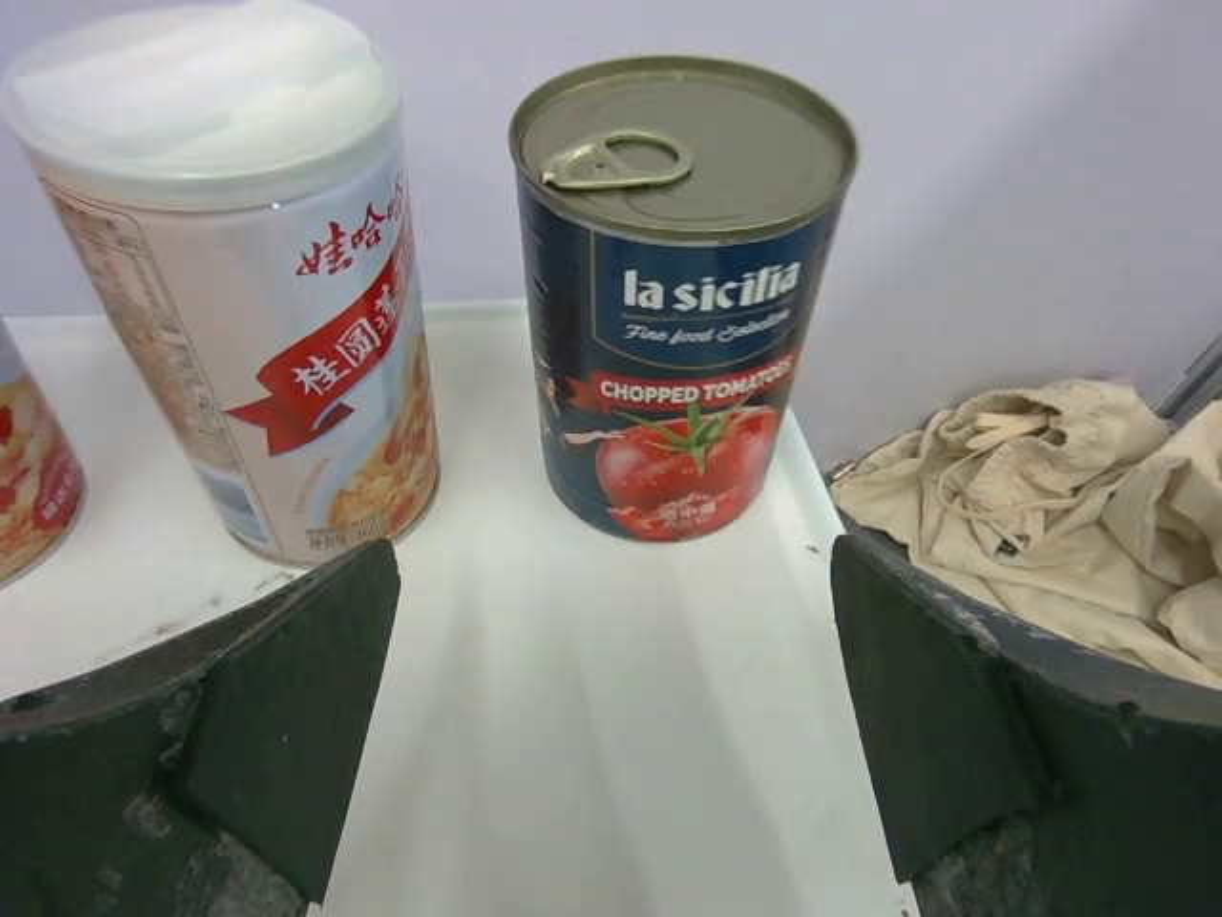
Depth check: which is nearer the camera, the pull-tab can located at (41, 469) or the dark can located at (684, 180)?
the dark can
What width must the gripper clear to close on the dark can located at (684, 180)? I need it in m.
0.067 m
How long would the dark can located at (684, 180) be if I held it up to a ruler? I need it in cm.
12.4 cm
